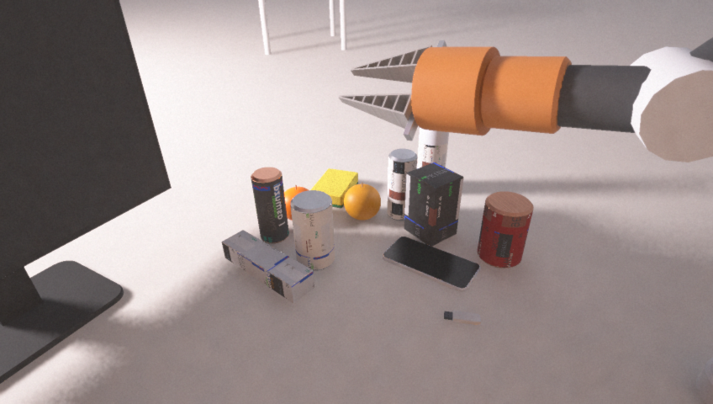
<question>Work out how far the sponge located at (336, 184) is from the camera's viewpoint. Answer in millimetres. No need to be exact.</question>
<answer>906 mm.</answer>
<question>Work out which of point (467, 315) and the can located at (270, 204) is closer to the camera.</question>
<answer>Point (467, 315).</answer>
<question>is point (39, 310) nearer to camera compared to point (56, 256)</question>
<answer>Yes.</answer>
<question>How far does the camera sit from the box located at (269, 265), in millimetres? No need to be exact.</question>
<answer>673 mm.</answer>
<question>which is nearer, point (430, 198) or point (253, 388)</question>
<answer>Point (253, 388).</answer>
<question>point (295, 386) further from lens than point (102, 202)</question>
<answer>No.</answer>
